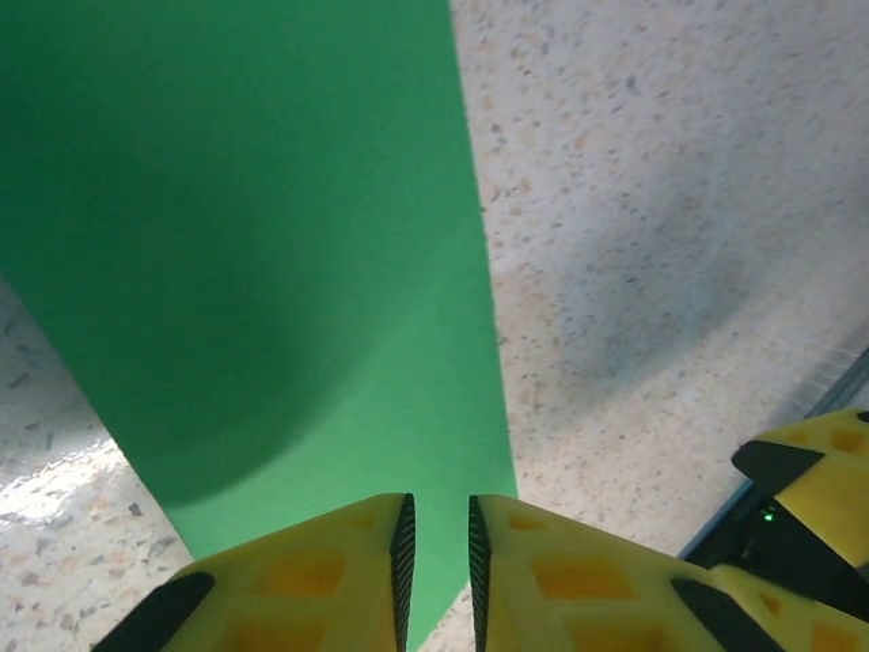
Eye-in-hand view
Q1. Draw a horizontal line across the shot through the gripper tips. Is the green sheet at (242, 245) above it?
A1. Yep.

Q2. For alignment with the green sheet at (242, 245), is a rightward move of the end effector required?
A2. Nope.

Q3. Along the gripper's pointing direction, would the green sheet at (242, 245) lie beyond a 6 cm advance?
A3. Nope.

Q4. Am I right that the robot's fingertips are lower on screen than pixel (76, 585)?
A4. Nope.

